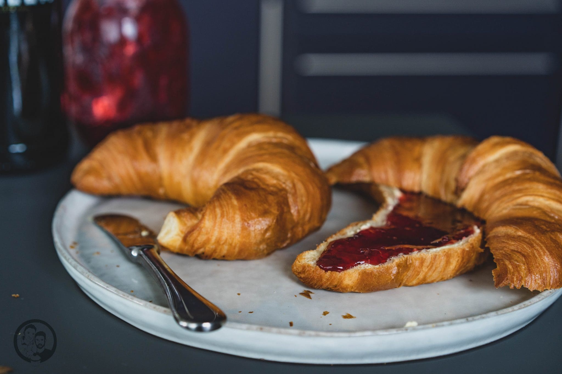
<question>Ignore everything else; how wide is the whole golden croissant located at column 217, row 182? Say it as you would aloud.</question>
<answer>Eight centimetres.</answer>
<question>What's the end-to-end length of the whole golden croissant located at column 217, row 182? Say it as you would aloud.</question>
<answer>Fifteen centimetres.</answer>
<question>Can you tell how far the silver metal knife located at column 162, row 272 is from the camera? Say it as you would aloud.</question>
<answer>Forty-three centimetres.</answer>
